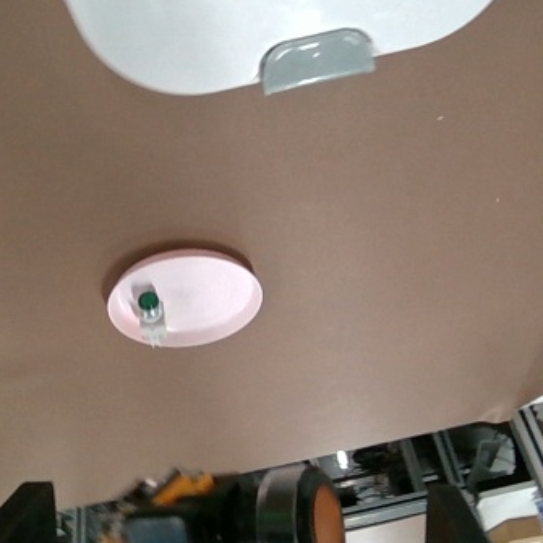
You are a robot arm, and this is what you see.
Q1. What is the projected distance from the fingertips to the switch near [307, 532] along the approach direction (inches)? Answer in a sentence.
A1. Only counting the approach direction, the switch near [307, 532] is forward of the fingertip plane by 4.7 inches.

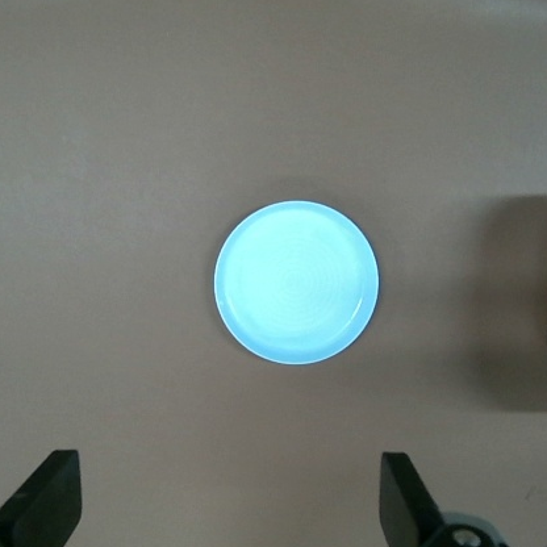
Q2. What is the projected distance from the fingertips to the blue dish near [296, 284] along the approach direction (inches)? Answer in a sentence.
A2. Only counting the approach direction, the blue dish is forward of the fingertip plane by 17.0 inches.

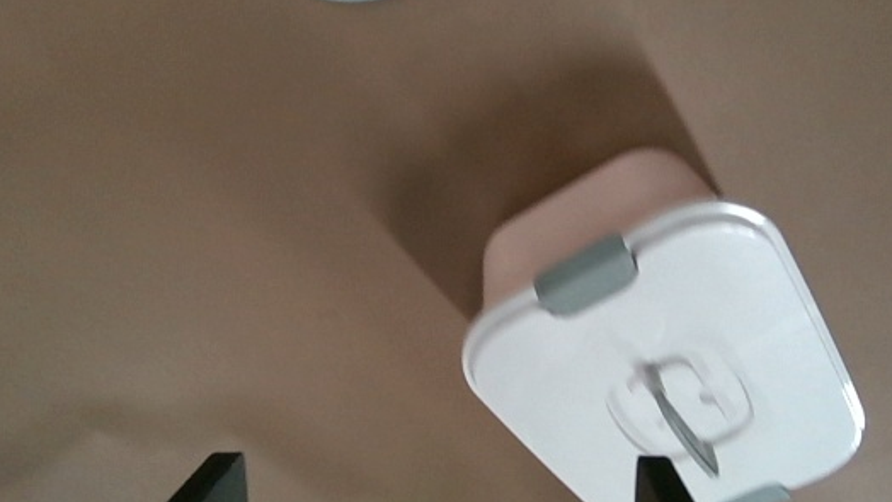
Q3. What is the projected distance from the fingertips to the box near [782, 320] along the approach direction (inches)? Answer in a sentence.
A3. Only counting the approach direction, the box near [782, 320] is forward of the fingertip plane by 11.7 inches.

